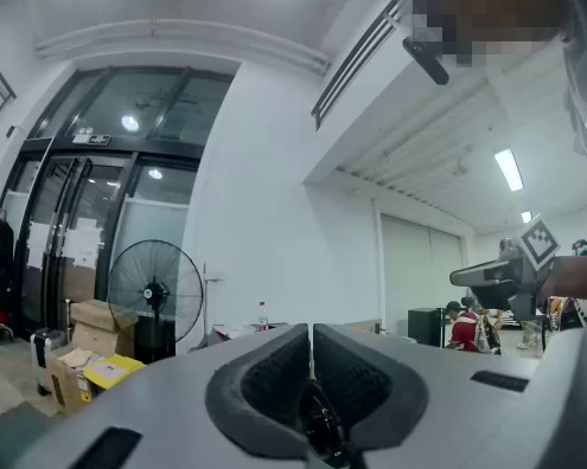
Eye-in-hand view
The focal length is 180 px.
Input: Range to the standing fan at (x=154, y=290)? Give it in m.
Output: 1.100m
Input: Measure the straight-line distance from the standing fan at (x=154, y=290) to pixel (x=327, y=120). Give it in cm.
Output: 212.2cm
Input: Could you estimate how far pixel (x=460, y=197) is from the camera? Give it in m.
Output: 2.290m
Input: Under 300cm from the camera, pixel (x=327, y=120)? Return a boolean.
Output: True
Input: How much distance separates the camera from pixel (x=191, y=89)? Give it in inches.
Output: 89.9in
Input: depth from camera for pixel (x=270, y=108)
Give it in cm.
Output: 217.9cm
